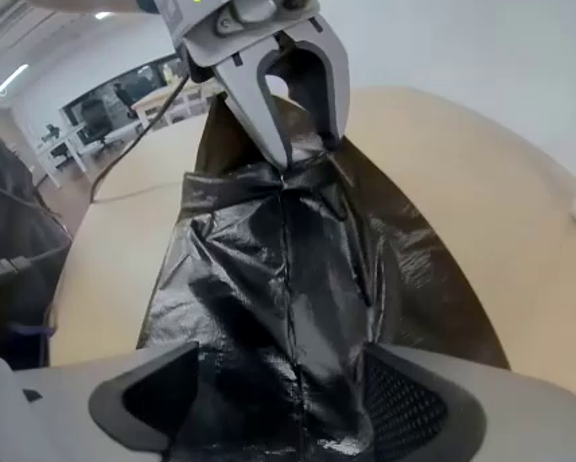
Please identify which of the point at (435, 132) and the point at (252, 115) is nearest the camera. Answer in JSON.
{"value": "point at (252, 115)"}

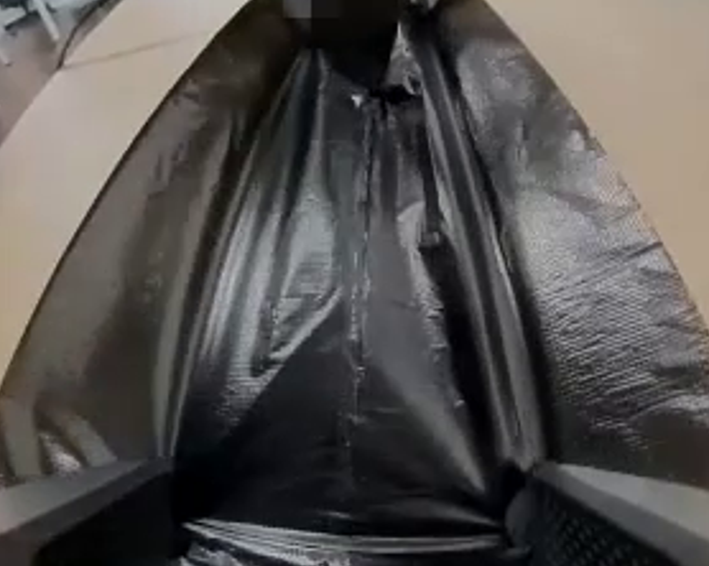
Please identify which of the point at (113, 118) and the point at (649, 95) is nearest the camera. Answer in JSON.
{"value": "point at (649, 95)"}

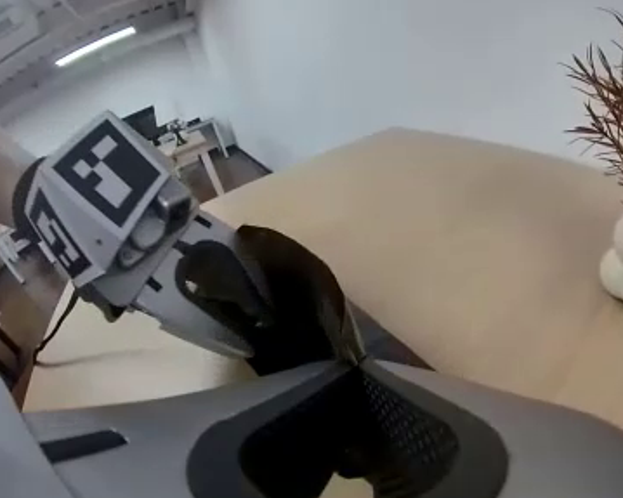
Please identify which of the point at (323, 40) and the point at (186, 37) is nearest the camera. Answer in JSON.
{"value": "point at (323, 40)"}

